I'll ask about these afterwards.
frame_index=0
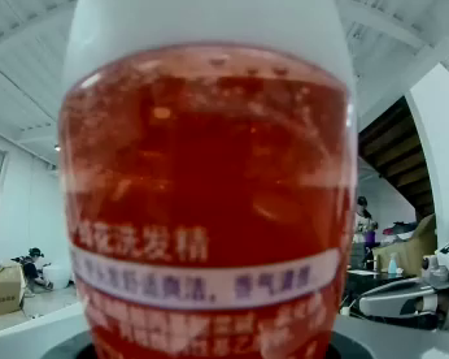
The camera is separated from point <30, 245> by 2.67 m.
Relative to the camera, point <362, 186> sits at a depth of 4.18 m.
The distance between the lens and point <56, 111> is 2.18 m.
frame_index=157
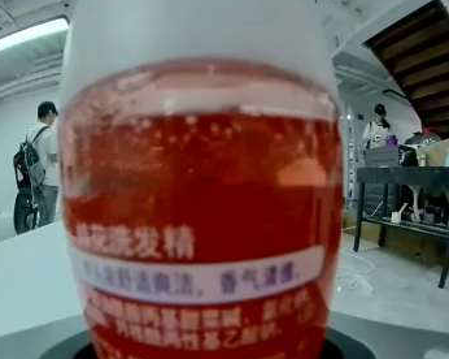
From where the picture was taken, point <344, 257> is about 1.59 m away.
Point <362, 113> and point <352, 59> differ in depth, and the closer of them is point <352, 59>.
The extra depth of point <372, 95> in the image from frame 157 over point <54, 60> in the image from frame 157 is 1.68 m.
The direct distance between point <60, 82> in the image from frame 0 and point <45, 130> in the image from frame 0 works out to 1.24 m.
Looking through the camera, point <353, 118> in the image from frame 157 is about 3.70 m away.
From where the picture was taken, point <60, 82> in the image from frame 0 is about 1.76 m away.
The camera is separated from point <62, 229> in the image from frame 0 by 3.52 m.
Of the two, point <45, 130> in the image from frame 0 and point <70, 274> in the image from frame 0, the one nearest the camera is point <45, 130> in the image from frame 0.
